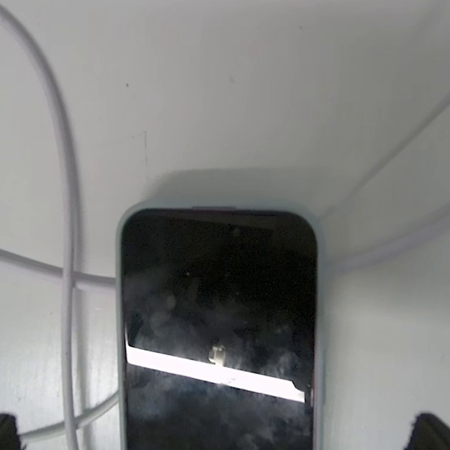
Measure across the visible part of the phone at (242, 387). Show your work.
Actual span ≈ 7.3 cm
Edge pixels: (122, 389), (320, 386)
Apparent span = √((320 − 122)² + (389 − 386)²) = 198 px
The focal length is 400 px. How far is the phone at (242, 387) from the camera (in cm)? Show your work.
Depth = focal length × actual span ÷ apparent span = 400 × 7.3 ÷ 198 = 14.7 cm
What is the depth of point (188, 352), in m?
0.14
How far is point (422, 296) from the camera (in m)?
0.14
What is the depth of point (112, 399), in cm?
16.5
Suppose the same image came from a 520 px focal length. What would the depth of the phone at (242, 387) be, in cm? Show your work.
Depth = focal length × actual span ÷ apparent span = 520 × 7.3 ÷ 198 = 19.2 cm
